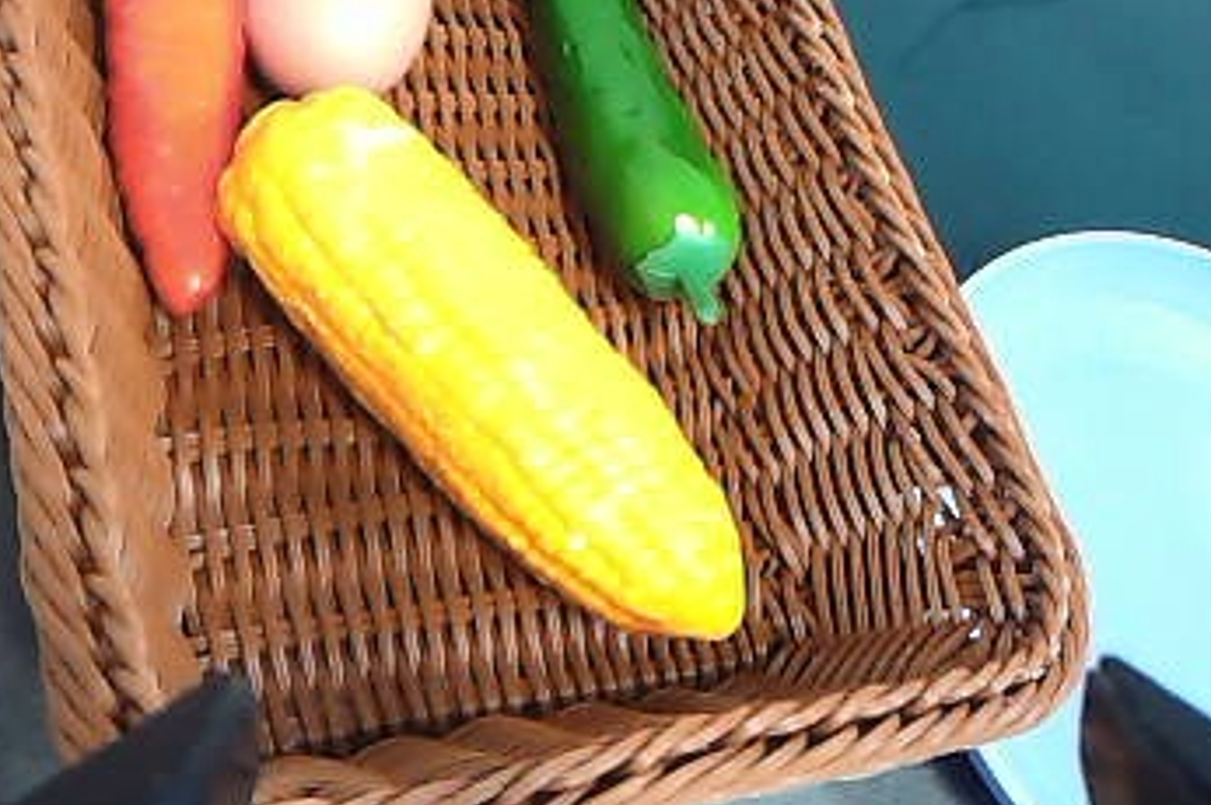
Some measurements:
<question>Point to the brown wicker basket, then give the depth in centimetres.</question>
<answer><85, 397>, 26 centimeters</answer>
